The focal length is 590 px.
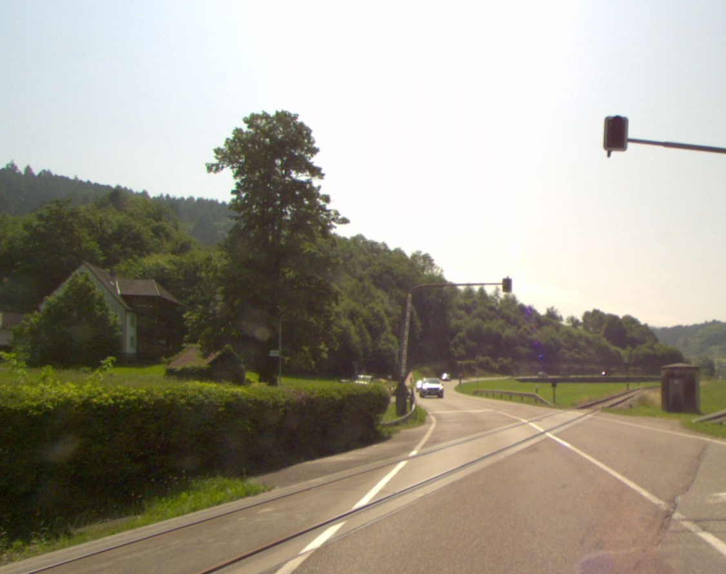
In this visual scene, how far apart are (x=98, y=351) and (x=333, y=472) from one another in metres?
82.8

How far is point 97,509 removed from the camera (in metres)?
8.77

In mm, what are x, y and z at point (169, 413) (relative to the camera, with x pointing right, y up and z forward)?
(-2569, -1861, 9464)

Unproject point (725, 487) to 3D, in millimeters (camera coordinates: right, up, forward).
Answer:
(4931, -2694, 6814)

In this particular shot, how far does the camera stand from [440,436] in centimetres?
1692

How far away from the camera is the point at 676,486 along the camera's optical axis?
23.3 ft

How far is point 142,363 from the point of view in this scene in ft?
291

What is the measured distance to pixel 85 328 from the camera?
278 ft

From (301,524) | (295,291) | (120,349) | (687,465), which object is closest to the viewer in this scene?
(301,524)

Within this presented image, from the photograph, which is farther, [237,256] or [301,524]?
[237,256]

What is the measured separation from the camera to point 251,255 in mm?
70853

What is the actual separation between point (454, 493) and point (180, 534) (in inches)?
134

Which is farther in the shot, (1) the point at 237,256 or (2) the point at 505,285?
(1) the point at 237,256

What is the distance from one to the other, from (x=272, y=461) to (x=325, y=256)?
54.4 meters

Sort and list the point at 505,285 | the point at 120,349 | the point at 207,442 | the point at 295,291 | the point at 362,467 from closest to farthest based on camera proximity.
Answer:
1. the point at 207,442
2. the point at 362,467
3. the point at 505,285
4. the point at 295,291
5. the point at 120,349

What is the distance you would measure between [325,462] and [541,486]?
6296mm

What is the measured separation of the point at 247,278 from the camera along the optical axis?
61.9 m

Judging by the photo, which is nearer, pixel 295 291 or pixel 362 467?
pixel 362 467

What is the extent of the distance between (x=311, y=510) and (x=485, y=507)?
87.0 inches

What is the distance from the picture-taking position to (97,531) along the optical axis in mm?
7997

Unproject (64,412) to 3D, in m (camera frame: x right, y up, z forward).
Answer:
(-3.31, -1.57, 8.24)

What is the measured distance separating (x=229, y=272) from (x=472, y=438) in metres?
45.5

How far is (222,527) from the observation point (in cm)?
715
